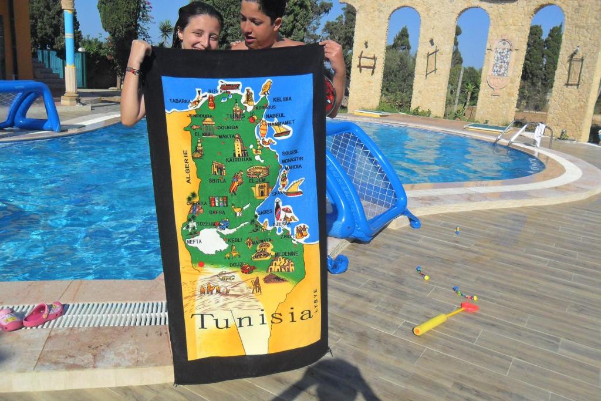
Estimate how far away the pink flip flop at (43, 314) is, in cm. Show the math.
Endpoints: (22, 321), (63, 304)
Real size ≈ 23.2 cm
Apparent size = √((63 − 22)² + (321 − 304)²) = 44 px
Focal length ≈ 480 px
Depth = focal length × real size ÷ apparent size = 480 × 23.2 ÷ 44 = 253.1 cm
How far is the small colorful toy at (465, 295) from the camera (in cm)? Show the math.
Endpoints: (452, 288), (477, 300)
Real size ≈ 19.5 cm
Apparent size = √((477 − 452)² + (300 − 288)²) = 28 px
Depth = focal length × real size ÷ apparent size = 480 × 19.5 ÷ 28 = 334.3 cm
